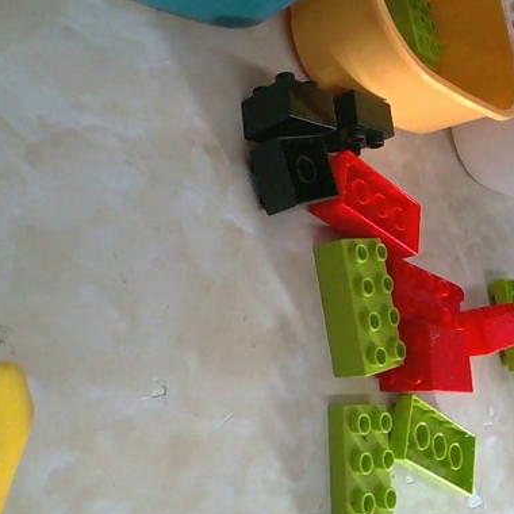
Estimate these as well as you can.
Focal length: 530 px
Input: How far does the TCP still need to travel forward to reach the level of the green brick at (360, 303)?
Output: 0.134 meters
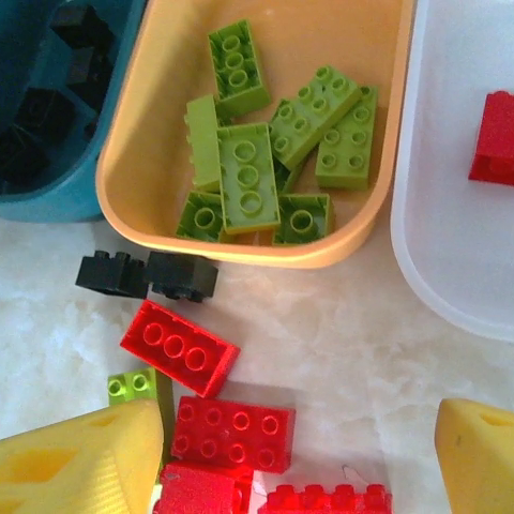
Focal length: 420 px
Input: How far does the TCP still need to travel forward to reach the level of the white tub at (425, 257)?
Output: 0.151 meters
